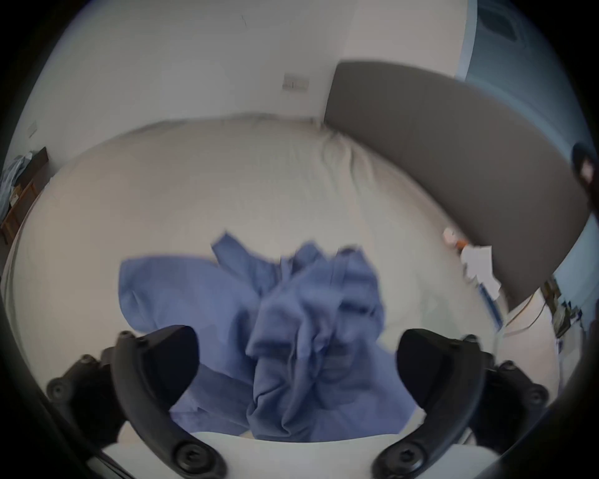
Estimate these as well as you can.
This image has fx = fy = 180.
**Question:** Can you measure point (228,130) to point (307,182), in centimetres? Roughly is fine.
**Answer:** about 52 cm

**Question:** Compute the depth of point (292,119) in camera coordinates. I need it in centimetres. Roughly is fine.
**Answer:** about 100 cm

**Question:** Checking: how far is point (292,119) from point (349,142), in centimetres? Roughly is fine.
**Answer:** about 46 cm

